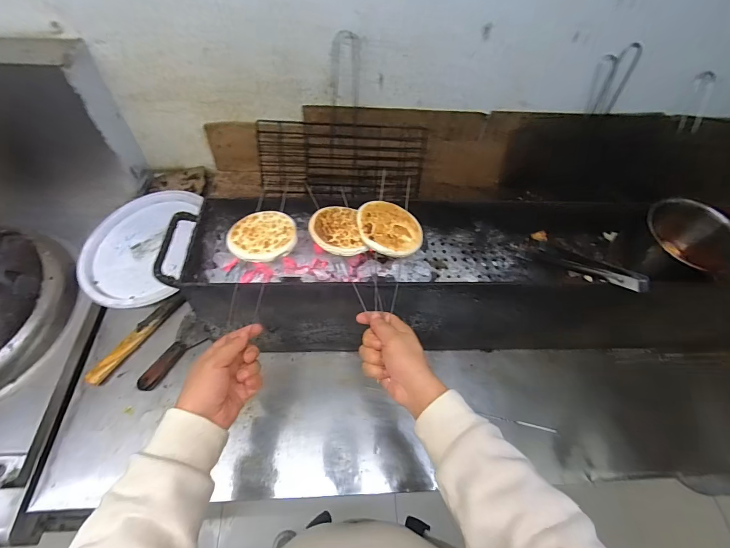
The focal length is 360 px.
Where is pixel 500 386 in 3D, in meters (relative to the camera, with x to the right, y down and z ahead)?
(0.284, 0.237, 0.761)

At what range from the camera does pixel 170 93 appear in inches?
32.59

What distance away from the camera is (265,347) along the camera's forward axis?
722mm

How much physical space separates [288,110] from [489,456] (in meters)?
0.823

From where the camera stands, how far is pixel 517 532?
0.332 metres

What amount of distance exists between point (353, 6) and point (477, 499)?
83.9 cm

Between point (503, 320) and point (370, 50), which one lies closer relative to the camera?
point (503, 320)

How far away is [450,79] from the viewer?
2.736 ft

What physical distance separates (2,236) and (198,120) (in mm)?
483

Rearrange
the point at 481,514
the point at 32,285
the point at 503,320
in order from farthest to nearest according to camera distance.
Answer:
1. the point at 32,285
2. the point at 503,320
3. the point at 481,514

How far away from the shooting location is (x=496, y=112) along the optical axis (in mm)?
903

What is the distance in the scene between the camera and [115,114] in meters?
0.829

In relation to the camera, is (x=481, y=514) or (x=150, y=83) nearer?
(x=481, y=514)

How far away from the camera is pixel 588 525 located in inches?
12.97

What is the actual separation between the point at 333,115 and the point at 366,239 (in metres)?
0.394

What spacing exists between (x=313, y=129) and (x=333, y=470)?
71.9 cm

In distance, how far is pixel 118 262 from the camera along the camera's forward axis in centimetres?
83.1

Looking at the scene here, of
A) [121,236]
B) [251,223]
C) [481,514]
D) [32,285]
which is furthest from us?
[121,236]

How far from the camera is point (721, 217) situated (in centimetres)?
62.9

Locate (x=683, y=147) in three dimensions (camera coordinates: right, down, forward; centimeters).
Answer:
(80.6, -32.1, 91.5)

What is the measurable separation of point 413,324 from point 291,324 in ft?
0.731

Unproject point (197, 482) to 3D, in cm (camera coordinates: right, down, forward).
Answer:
(-17.8, 22.2, 38.4)
